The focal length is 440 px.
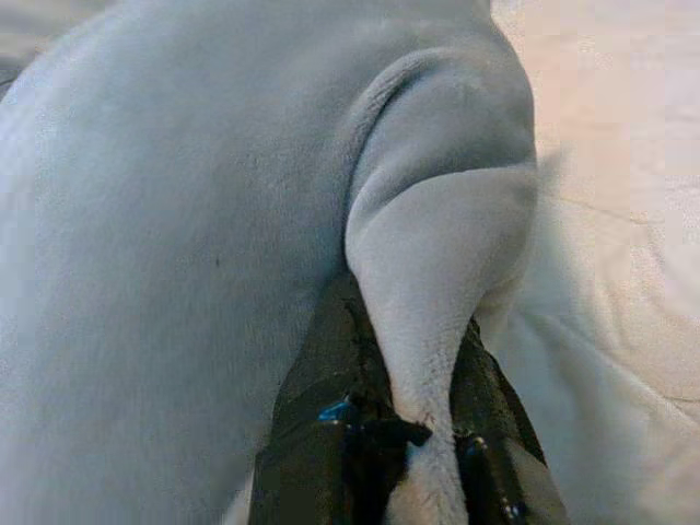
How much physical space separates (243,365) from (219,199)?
3.6cm

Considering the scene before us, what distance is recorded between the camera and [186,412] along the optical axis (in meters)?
0.082

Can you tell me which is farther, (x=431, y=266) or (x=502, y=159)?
(x=502, y=159)

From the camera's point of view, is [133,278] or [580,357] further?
[580,357]

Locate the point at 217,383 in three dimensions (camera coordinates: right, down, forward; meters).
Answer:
(-0.025, 0.024, 0.084)

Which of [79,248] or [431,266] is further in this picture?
[79,248]

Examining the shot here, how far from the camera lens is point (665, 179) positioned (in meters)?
0.339

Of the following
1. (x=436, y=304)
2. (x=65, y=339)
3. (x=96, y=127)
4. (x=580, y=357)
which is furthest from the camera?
(x=580, y=357)

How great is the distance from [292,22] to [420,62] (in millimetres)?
38

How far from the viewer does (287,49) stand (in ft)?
0.376

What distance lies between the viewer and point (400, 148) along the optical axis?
0.312 ft

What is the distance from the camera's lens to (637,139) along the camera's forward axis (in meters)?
0.386

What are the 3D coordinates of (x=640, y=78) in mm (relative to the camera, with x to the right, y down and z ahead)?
(293, -183, 448)

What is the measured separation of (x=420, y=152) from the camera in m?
0.094

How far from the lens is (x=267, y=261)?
0.093 metres

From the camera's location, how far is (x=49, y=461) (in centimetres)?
8.2

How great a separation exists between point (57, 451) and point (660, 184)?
39.8 cm

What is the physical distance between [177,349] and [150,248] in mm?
23

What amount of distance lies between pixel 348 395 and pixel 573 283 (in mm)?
300

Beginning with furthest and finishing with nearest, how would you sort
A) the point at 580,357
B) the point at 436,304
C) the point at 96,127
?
the point at 580,357 → the point at 96,127 → the point at 436,304

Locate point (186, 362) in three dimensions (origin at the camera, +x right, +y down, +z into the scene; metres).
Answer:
(-0.031, 0.020, 0.085)

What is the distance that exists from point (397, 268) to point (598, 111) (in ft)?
1.531

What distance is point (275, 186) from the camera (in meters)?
0.099
